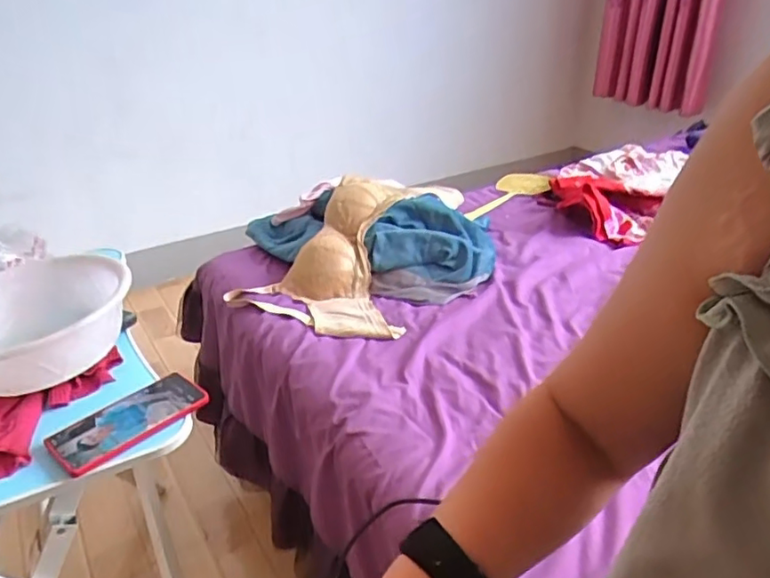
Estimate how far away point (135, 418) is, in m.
0.687
